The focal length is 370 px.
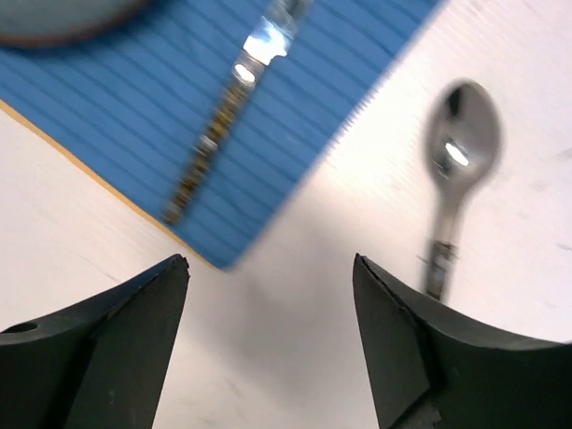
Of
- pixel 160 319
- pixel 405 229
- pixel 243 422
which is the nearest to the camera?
pixel 160 319

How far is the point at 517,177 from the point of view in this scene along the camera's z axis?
22.8 centimetres

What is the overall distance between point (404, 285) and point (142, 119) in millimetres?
187

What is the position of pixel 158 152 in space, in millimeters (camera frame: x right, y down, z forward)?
(-79, -38, 227)

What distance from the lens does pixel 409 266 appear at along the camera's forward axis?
241mm

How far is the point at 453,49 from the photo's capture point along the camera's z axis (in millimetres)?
215

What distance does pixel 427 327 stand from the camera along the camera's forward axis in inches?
3.05

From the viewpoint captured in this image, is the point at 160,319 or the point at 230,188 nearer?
the point at 160,319

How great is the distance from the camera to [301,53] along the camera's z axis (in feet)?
0.703

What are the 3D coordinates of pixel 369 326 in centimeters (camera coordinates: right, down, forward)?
(2.8, 3.7, 12.0)

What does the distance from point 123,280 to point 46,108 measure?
4.69 inches

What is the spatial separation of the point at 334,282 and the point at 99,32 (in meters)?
0.211

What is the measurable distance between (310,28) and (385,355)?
7.25 inches

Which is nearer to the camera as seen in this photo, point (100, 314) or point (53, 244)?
point (100, 314)

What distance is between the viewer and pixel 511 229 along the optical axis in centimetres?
23.4

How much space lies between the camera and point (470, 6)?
21.0 centimetres

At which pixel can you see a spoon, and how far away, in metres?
(457, 171), 0.228 metres

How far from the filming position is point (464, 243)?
0.237 metres
